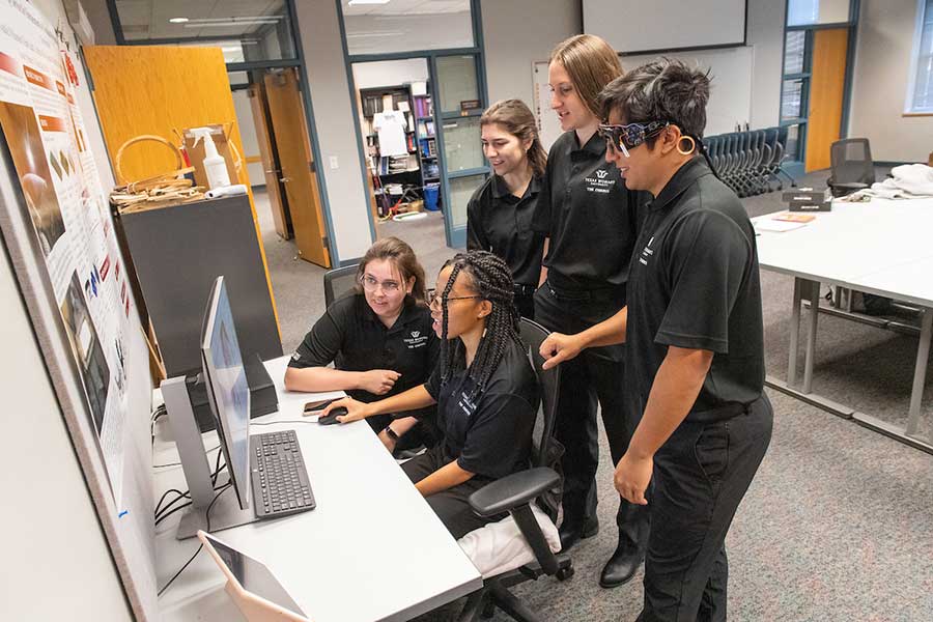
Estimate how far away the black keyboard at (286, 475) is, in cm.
142.1
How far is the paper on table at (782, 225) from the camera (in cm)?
347.1
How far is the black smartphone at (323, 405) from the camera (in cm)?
177.4
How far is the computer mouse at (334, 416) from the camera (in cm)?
170.3
